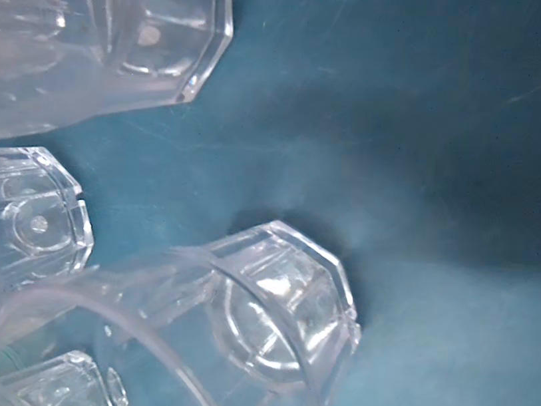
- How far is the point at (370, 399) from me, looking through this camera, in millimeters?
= 163
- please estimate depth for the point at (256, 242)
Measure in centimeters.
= 15.8
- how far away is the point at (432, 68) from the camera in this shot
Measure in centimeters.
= 13.7
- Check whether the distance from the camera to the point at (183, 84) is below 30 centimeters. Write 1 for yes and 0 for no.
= 1
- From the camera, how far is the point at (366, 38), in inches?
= 5.6
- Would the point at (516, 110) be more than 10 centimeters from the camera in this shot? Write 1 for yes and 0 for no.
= 1
